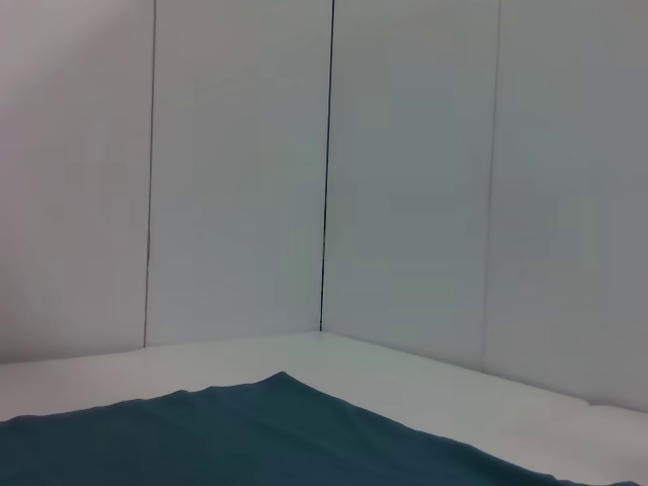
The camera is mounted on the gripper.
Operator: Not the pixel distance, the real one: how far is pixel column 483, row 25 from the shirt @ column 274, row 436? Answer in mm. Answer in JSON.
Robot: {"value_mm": 746}
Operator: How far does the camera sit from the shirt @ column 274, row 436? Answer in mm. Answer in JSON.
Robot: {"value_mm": 643}
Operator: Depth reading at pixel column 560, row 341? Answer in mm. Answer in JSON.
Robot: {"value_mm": 911}
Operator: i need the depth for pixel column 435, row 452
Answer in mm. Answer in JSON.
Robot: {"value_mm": 619}
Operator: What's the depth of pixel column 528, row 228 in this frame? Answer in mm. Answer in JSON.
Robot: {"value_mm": 953}
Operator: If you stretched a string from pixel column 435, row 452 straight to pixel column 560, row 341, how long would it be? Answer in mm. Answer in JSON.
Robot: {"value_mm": 382}
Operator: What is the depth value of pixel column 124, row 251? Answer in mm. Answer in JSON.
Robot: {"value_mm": 1014}
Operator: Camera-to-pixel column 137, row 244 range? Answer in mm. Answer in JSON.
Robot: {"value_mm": 1027}
